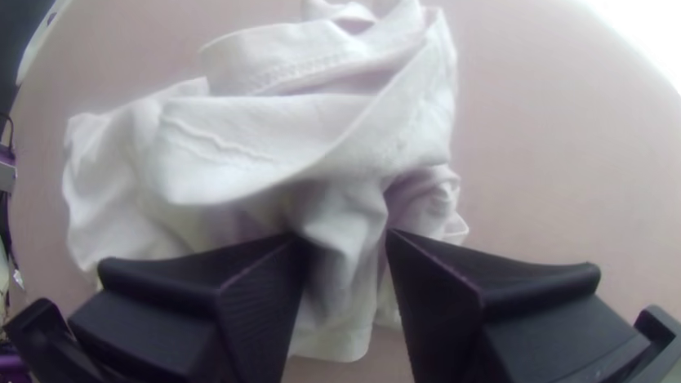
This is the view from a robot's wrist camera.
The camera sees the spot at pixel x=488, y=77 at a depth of 157 mm.
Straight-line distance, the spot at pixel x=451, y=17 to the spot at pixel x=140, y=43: 292 mm.
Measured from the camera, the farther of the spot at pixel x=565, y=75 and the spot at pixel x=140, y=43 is the spot at pixel x=140, y=43.
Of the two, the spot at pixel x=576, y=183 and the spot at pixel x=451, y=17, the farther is the spot at pixel x=451, y=17.
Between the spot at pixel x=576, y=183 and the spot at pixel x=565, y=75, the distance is 85 mm.
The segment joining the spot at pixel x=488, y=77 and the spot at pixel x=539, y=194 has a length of 84 mm.
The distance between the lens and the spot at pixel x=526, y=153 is 147 mm.
